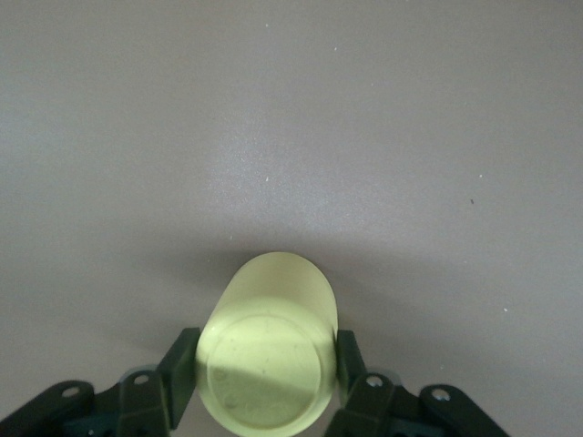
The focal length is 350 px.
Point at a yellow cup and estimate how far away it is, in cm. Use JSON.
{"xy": [266, 355], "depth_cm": 13.1}
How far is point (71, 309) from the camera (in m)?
0.219
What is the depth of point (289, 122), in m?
0.219
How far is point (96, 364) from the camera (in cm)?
21.8
